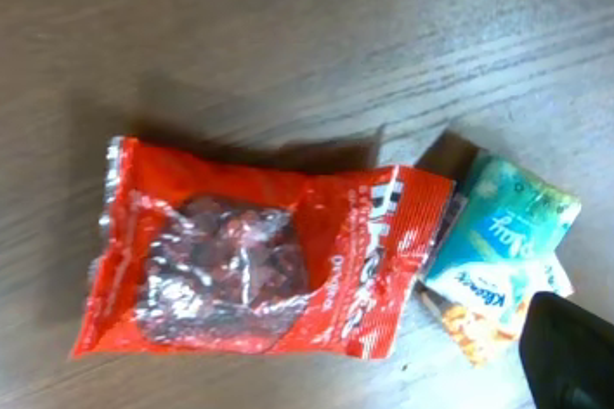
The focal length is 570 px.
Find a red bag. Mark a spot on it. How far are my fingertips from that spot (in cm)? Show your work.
Where the fingertips would meet: at (244, 326), depth ≈ 9.5 cm
Red bag: at (261, 259), depth ≈ 24.7 cm
Ahead = object depth − fingertip depth = 24.7 − 9.5 = 15.2 cm
Right of the fingertips ≈ 0.6 cm
Down from the fingertips ≈ 2.4 cm
Straight-line distance = √(ahead² + right² + down²) = √(15.2² + 0.6² + 2.4²) = 15.4 cm
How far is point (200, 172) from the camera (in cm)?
23.2
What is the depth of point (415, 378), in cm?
36.0
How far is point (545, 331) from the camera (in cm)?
8.8
